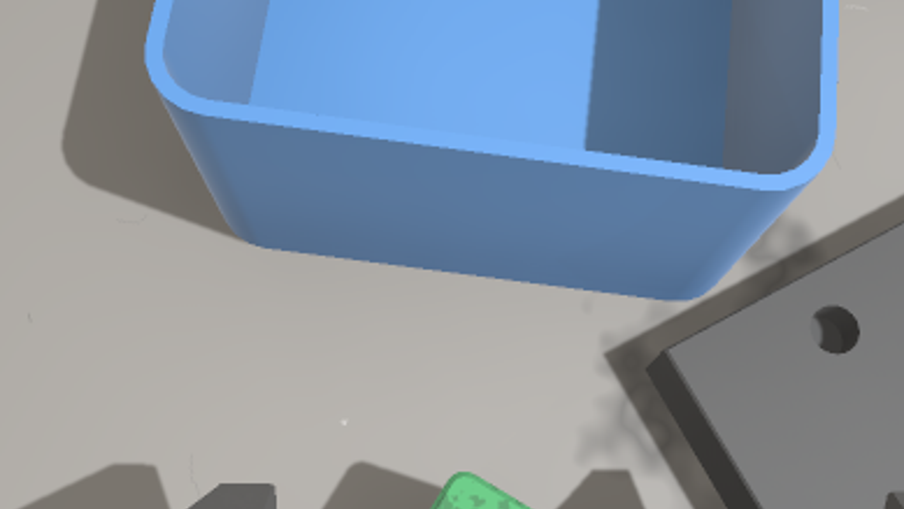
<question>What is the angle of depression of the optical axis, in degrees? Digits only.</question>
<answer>71</answer>
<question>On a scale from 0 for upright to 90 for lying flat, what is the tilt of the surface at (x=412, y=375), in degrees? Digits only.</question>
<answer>90</answer>
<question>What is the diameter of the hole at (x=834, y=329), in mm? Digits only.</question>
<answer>10</answer>
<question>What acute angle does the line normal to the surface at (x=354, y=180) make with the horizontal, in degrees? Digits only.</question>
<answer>0</answer>
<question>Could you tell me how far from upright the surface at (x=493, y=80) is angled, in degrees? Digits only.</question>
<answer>90</answer>
